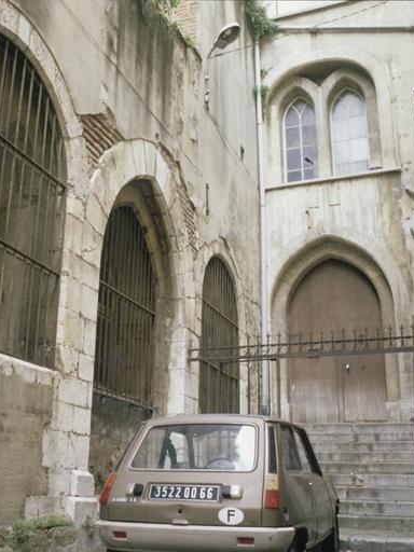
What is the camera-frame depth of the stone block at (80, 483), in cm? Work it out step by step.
Opposite edges: (82, 470), (82, 497)
Real span parallel to the image plane ≈ 26.8 cm
Apparent span = 497 - 470 = 27 px
Focal length ≈ 710 px
Distance = focal length * real span / apparent span = 710 * 26.8 / 27 = 704.7 cm
